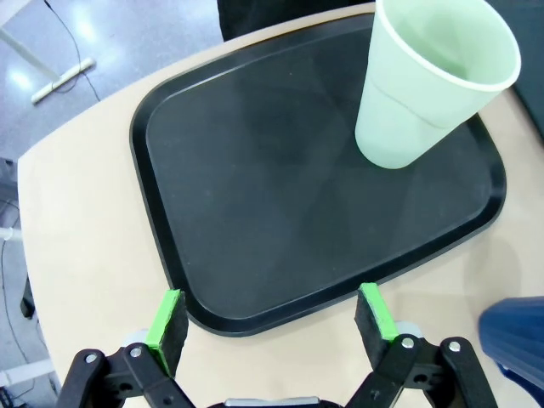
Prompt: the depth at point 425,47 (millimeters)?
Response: Approximately 169mm.

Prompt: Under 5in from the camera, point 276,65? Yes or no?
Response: No.

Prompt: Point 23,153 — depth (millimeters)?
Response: Approximately 1338mm.

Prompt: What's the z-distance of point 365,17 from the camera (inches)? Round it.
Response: Approximately 12in.

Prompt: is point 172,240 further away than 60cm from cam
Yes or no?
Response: No.

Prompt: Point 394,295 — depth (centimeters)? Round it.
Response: Approximately 25cm.

